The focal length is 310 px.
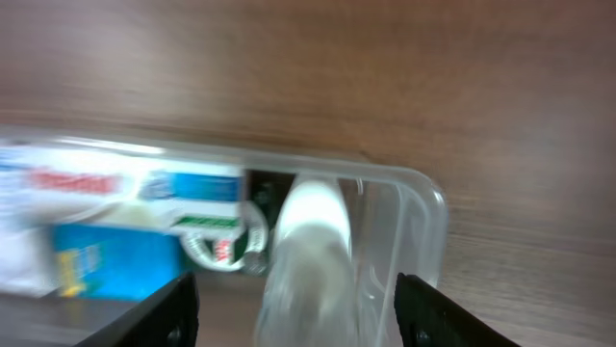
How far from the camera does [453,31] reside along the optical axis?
198 millimetres

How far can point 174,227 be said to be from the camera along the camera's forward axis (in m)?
0.171

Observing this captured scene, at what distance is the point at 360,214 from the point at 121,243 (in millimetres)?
162

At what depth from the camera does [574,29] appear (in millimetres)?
195

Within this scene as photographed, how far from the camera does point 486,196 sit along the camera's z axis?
22.0 cm

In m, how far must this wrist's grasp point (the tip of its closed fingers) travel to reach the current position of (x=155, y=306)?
0.043

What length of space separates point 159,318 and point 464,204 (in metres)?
0.212

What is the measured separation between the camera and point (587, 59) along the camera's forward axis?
19.8cm

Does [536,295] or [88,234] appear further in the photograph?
[536,295]

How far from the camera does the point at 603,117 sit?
0.672ft

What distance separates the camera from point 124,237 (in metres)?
0.199

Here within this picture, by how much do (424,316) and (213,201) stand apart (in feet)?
0.400

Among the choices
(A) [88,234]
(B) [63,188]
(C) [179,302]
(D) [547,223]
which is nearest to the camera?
(C) [179,302]

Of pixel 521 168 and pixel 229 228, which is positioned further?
pixel 521 168

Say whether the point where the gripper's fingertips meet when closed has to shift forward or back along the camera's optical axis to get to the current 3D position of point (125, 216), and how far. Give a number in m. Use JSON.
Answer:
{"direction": "forward", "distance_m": 0.076}

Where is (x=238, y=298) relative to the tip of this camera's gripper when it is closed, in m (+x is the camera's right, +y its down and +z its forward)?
(-0.053, 0.064, 0.151)

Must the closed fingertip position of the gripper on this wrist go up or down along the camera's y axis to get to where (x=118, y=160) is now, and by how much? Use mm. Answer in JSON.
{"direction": "up", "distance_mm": 41}

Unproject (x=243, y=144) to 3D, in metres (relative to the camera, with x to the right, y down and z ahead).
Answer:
(-0.044, -0.020, 0.220)

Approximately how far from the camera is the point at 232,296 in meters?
0.246

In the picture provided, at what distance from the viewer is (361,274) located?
23.8 centimetres

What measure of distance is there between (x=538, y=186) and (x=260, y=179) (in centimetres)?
19.5

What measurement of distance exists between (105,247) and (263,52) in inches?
6.43

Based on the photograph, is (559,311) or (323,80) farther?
(559,311)

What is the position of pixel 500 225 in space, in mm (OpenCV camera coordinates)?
(141, 38, 223)

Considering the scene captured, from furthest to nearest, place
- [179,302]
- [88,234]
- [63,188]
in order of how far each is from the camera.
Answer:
1. [88,234]
2. [63,188]
3. [179,302]

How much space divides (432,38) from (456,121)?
0.057 m

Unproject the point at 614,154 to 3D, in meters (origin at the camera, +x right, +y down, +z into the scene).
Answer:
(0.209, -0.012, 0.209)
